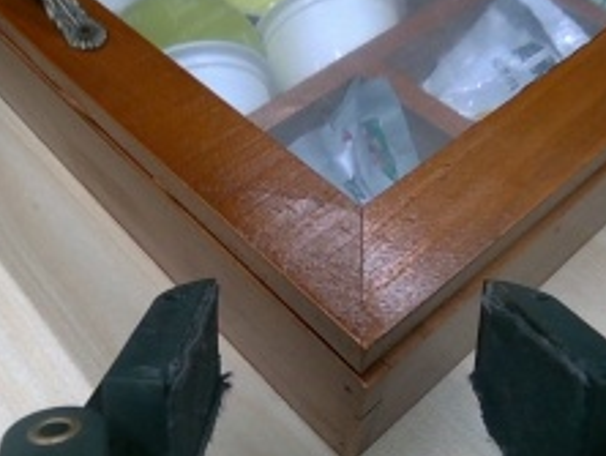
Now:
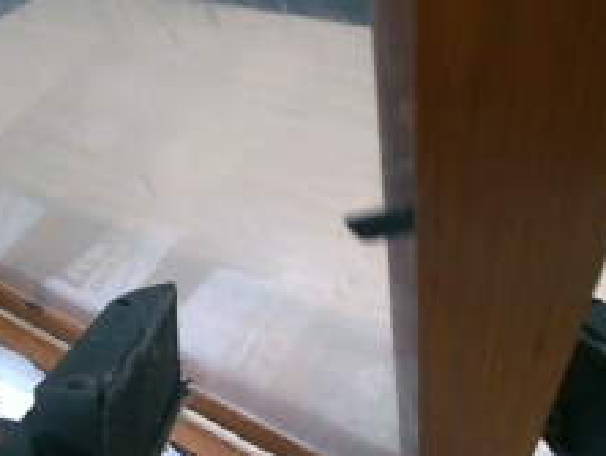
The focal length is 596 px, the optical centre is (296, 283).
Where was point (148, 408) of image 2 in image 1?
on the gripper
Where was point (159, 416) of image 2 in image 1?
on the gripper
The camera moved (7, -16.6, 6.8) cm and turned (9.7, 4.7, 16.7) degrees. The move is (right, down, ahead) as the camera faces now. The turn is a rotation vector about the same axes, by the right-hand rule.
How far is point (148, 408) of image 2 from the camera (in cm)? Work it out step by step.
Match in image 1: it moves with the camera, so can't triangulate
Depth by eye ≈ 8.0 cm
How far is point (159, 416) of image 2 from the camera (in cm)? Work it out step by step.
Match in image 1: it moves with the camera, so can't triangulate
Depth by eye ≈ 8.4 cm
